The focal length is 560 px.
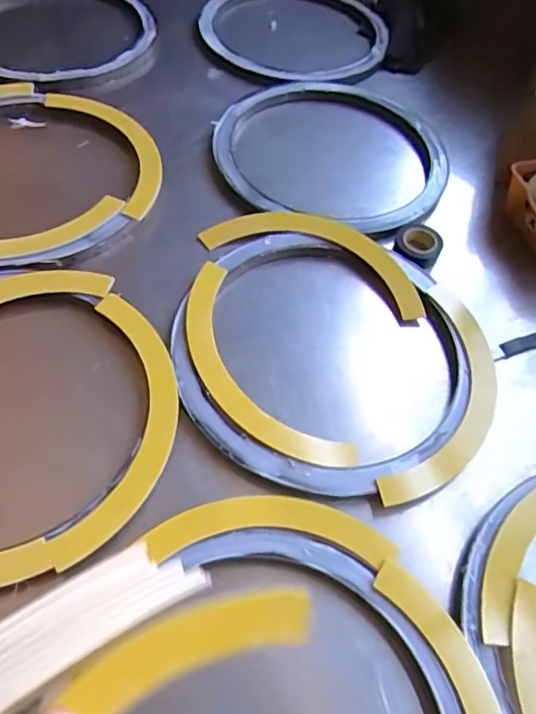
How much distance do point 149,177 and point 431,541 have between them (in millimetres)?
550

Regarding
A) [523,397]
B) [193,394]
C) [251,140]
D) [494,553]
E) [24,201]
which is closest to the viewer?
[494,553]

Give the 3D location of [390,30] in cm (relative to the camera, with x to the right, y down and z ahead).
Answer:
(22.5, -59.8, 102.2)

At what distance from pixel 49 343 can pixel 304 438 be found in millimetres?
296

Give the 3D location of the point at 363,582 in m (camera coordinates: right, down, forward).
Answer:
(0.082, 0.194, 0.479)

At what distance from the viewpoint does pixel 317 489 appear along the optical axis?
52.5cm

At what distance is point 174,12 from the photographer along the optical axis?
97.3 centimetres

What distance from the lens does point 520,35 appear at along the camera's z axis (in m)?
0.875

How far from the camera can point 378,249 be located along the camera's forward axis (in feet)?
2.311

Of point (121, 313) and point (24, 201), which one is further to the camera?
point (24, 201)

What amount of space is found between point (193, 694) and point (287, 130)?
2.440ft

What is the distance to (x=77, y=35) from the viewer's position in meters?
1.008

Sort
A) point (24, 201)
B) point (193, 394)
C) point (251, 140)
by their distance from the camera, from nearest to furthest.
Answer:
1. point (193, 394)
2. point (24, 201)
3. point (251, 140)

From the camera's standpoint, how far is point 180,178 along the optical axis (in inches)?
29.98

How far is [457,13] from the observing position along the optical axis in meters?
0.946

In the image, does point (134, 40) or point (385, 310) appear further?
point (134, 40)

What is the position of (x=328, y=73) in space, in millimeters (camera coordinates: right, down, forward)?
(100, -465, 917)

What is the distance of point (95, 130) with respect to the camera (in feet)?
2.622

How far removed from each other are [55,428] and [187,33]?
753 mm

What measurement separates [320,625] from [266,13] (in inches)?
40.89

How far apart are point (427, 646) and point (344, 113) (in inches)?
29.72

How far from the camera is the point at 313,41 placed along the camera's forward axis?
103.0 cm

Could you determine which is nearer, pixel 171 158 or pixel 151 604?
pixel 151 604
